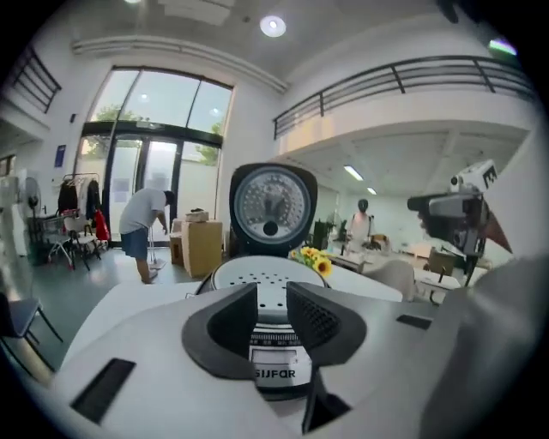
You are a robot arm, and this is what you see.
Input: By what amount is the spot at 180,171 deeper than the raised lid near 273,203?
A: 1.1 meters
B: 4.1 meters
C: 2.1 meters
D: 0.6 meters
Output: C
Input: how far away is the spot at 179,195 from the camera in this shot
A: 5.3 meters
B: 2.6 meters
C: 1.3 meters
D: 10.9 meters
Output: B
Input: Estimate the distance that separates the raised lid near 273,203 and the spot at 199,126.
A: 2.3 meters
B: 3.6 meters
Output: B
